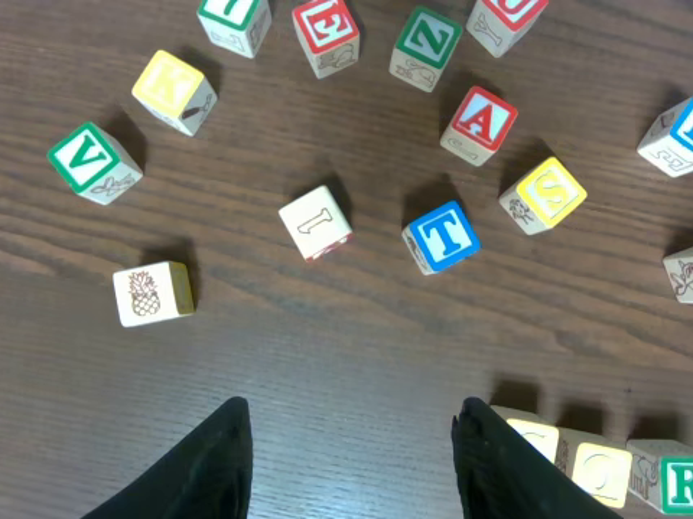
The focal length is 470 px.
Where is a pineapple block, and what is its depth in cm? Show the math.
Position in the image: (152, 286)
Opposite edges: (147, 266), (159, 320)
Apparent size = sqrt((159 - 147)^2 + (320 - 266)^2) = 55 px
Real size: about 2.9 cm
Distance = focal length * real size / apparent size = 470 * 2.9 / 55 = 24.8 cm
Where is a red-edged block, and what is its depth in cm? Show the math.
Position in the image: (477, 131)
Opposite edges: (462, 156), (497, 97)
Apparent size = sqrt((497 - 462)^2 + (156 - 97)^2) = 69 px
Real size: about 3.7 cm
Distance = focal length * real size / apparent size = 470 * 3.7 / 69 = 25.2 cm
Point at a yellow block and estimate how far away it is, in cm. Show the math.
Position in the image: (168, 84)
Opposite edges: (153, 107), (181, 62)
Apparent size = sqrt((181 - 153)^2 + (107 - 62)^2) = 53 px
Real size: about 2.9 cm
Distance = focal length * real size / apparent size = 470 * 2.9 / 53 = 25.7 cm
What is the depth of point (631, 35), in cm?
29.7
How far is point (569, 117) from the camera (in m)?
0.292
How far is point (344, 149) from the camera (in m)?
0.287
